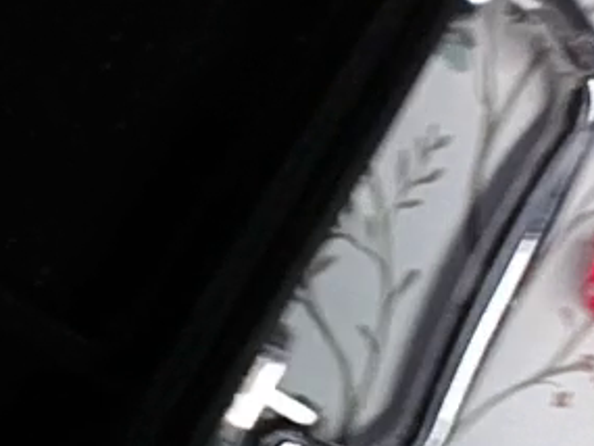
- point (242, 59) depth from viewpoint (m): 0.129
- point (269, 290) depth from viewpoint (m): 0.094
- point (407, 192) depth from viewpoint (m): 0.136
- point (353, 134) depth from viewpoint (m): 0.099
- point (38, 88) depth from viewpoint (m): 0.125
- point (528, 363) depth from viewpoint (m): 0.135
